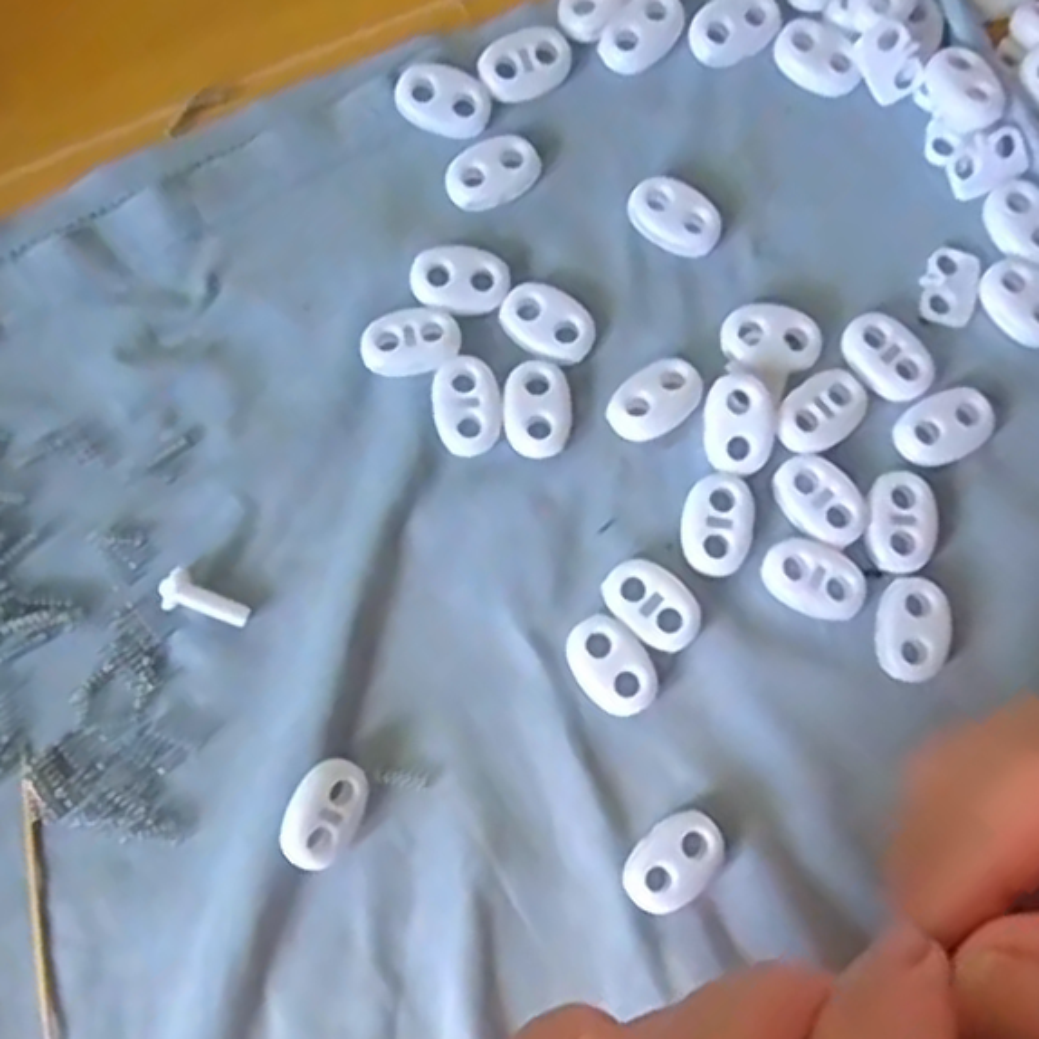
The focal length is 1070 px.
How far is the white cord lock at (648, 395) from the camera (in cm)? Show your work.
Endpoints: (614, 431), (697, 370)
Physical size ~ 2.3 cm
Apparent size = sqrt((697 - 614)**2 + (431 - 370)**2) = 103 px
Depth = focal length * physical size / apparent size = 1070 * 2.3 / 103 = 23.9 cm
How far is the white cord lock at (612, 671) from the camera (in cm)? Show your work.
Endpoints: (573, 628), (650, 704)
Physical size ~ 2.3 cm
Apparent size = sqrt((650 - 573)**2 + (704 - 628)**2) = 108 px
Depth = focal length * physical size / apparent size = 1070 * 2.3 / 108 = 22.8 cm
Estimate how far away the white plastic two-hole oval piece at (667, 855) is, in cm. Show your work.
Endpoints: (633, 903), (715, 822)
Physical size ~ 2.4 cm
Apparent size = sqrt((715 - 633)**2 + (903 - 822)**2) = 115 px
Depth = focal length * physical size / apparent size = 1070 * 2.4 / 115 = 22.3 cm
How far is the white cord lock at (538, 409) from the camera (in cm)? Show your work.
Endpoints: (537, 359), (537, 459)
Physical size ~ 2.2 cm
Apparent size = 459 - 359 = 100 px
Depth = focal length * physical size / apparent size = 1070 * 2.2 / 100 = 23.5 cm
